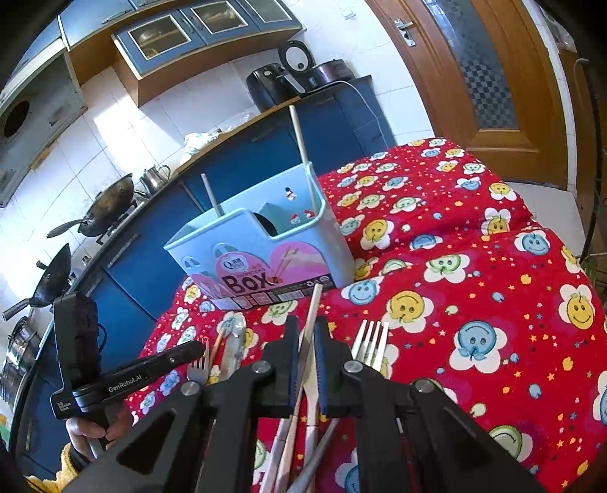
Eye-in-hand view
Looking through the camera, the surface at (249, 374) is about 71 mm away.
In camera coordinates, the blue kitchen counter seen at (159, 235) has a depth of 631 mm.
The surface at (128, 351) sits 598 mm from the camera.
